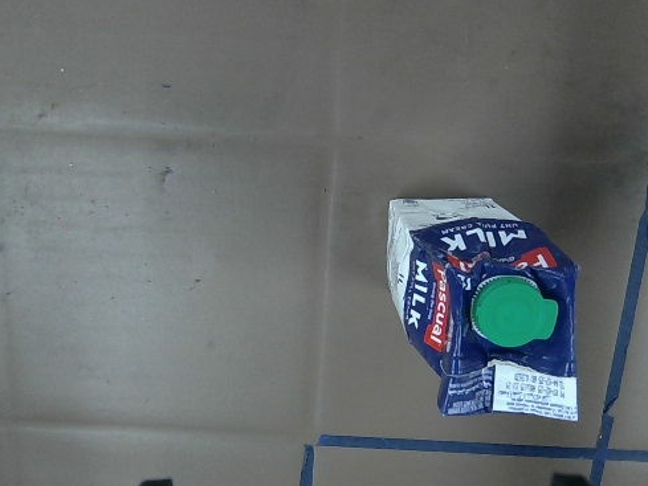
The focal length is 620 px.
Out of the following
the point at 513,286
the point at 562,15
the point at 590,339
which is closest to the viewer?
the point at 513,286

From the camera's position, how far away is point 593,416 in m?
0.490

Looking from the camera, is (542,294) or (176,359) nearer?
(542,294)

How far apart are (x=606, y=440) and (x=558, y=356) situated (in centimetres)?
27.1

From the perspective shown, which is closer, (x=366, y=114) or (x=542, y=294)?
(x=542, y=294)

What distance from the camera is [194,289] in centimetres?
46.6

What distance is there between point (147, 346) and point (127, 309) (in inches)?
1.30

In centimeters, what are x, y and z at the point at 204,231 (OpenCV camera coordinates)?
(-8.8, -0.9, 45.6)

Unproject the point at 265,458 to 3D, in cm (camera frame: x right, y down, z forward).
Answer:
(-4.8, 17.6, 49.6)

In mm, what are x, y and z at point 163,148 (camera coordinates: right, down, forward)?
(-115, -67, 444)

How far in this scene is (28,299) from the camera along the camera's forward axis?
46.6cm

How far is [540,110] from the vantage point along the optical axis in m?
0.441

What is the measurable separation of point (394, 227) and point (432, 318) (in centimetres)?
11.3

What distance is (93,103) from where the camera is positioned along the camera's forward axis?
0.437 m

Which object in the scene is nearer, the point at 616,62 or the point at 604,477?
the point at 616,62

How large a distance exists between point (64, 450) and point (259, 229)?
24.6 cm

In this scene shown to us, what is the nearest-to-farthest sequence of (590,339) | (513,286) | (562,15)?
(513,286)
(562,15)
(590,339)

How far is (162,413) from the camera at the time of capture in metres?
0.486

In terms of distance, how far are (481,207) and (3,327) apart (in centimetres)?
37.0

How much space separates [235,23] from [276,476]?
350mm

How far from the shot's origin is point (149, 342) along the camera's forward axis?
1.555ft

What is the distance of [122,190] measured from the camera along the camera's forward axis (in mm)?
450

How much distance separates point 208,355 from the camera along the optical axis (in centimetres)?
47.6
